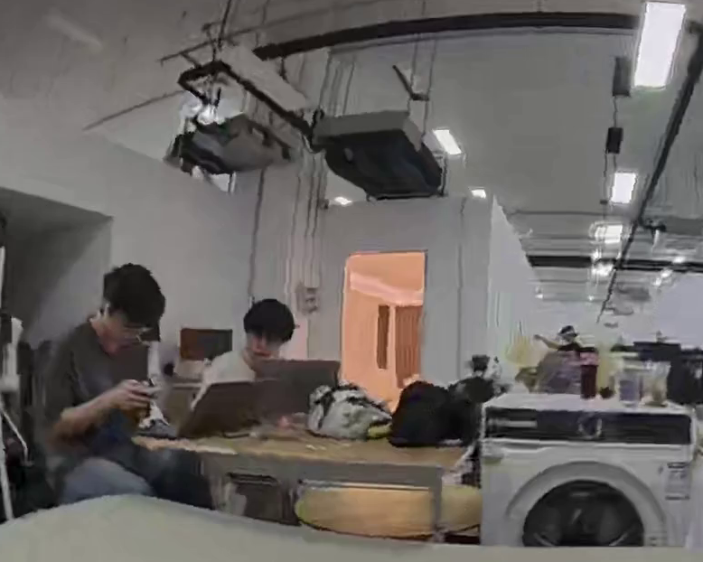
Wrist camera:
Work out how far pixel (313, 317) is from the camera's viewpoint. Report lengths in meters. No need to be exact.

~6.94 meters

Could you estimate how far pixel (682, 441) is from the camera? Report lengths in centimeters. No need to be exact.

~109 centimeters

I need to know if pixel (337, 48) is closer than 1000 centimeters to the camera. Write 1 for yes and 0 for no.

1

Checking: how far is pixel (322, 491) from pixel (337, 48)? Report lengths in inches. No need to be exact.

~244 inches

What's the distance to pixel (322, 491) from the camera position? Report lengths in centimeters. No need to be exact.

~197 centimeters

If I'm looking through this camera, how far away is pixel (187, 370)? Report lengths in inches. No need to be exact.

~196 inches

